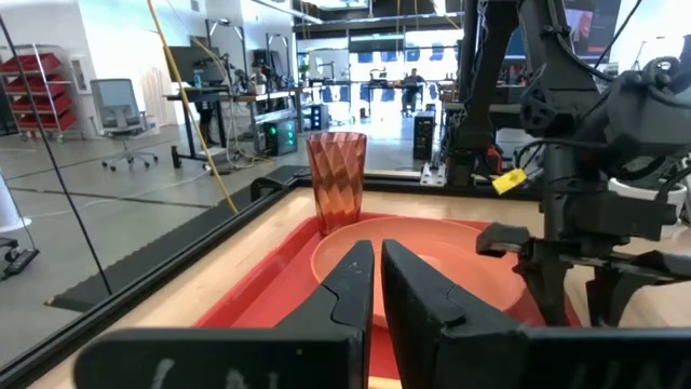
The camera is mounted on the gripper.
Checking: how far is the point at 374,199 from the point at 149,225 in m? Tell me briefly.
Estimated: 2.43 metres.

Is it more than 2.5 metres from the camera to the point at 370,104?
yes

Tell me how far it is between the point at 71,56 and the point at 392,357. Report lengths in m. Tell me briefly.
Somewhere around 6.20 metres.

